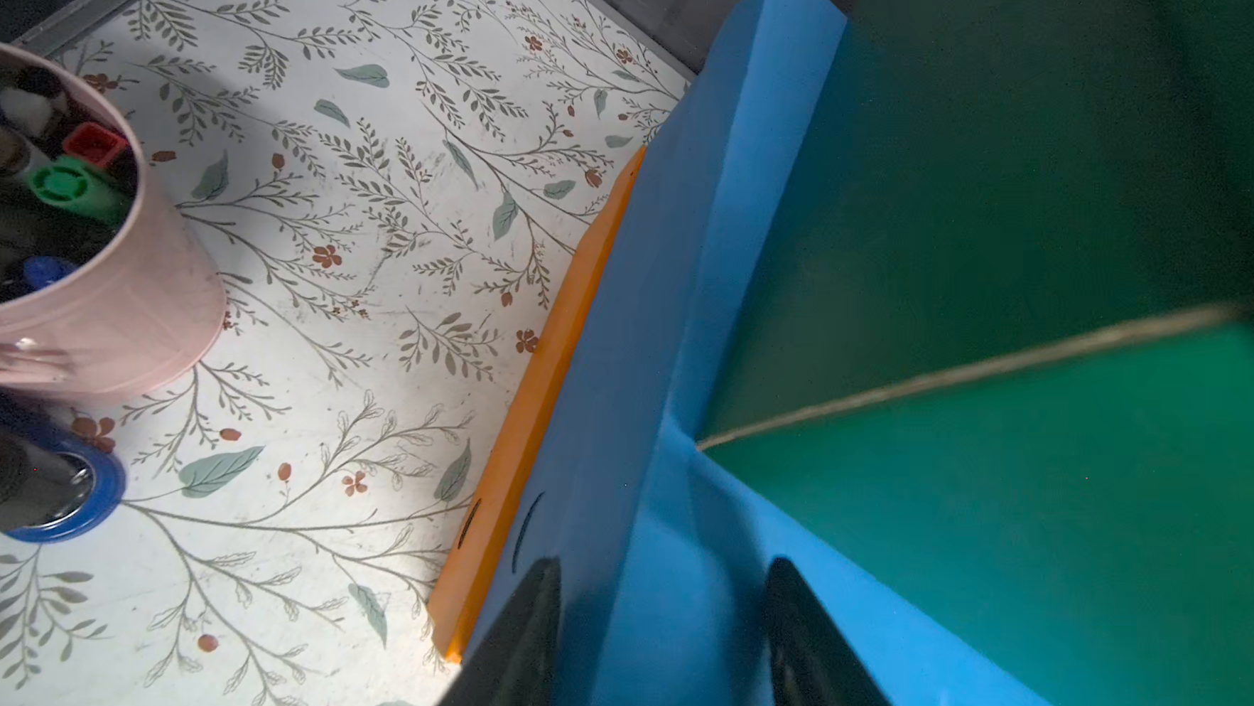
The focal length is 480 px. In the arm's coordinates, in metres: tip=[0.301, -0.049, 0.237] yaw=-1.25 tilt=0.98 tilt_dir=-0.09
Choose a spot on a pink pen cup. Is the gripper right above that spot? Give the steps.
Pink pen cup: pixel (98, 338)
Going straight down, the gripper lands at: (658, 583)
Offset right in the image ≈ -0.149 m
Offset up in the image ≈ 0.072 m
Image right, in the arm's axes = (cos(yaw), sin(yaw)) = (cos(-1.25), sin(-1.25)) = (0.315, -0.949)
Image up, in the arm's axes = (-sin(yaw), cos(yaw)) = (0.949, 0.315)
Move = offset right × image right + offset up × image up = -0.149 × (0.315, -0.949) + 0.072 × (0.949, 0.315) = (0.021, 0.164) m
New position = tip + move = (0.301, -0.049) + (0.021, 0.164) = (0.322, 0.115) m
Length of the move = √(0.021² + 0.164²) = 0.165 m
Lined up (within 0.02 m)? 0.165 ≥ 0.02, so no
